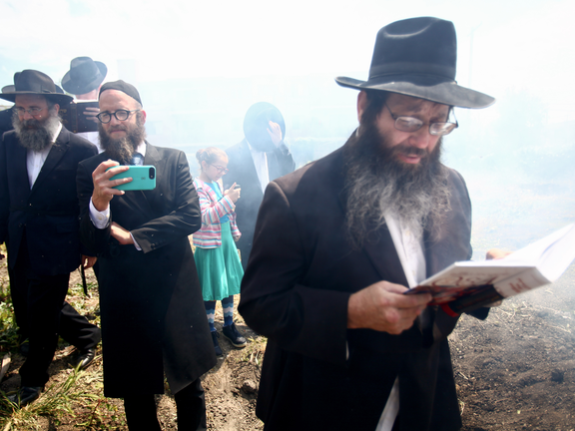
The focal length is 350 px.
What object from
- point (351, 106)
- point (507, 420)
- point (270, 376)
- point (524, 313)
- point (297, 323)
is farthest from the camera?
point (351, 106)

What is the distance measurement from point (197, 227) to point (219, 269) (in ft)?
4.37

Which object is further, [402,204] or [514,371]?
[514,371]

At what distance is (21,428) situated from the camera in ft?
8.22

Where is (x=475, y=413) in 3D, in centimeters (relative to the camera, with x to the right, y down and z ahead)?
(142, 150, 271)

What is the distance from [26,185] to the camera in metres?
2.70

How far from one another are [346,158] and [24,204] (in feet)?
8.64

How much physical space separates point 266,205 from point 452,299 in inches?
28.5

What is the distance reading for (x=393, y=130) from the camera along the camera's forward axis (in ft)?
4.66

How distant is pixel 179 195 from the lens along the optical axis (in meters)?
2.36

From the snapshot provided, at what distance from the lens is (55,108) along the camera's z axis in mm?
2944

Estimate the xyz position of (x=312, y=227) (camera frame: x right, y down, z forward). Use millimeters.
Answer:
(95, 47, 1316)

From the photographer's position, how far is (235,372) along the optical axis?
10.7 feet

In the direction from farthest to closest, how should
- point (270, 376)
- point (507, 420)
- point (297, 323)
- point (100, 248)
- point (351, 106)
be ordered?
point (351, 106) → point (507, 420) → point (100, 248) → point (270, 376) → point (297, 323)

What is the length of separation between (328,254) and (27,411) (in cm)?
290

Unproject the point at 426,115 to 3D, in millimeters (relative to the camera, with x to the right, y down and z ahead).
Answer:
(547, -395, 1399)

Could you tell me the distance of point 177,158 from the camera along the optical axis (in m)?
2.43

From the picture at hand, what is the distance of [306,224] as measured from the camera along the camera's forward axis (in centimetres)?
131

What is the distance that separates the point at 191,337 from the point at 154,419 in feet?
1.93

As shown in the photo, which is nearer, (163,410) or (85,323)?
(163,410)

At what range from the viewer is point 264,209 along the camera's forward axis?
1.36m

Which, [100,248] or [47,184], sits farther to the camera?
[47,184]

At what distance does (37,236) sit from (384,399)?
2693 mm
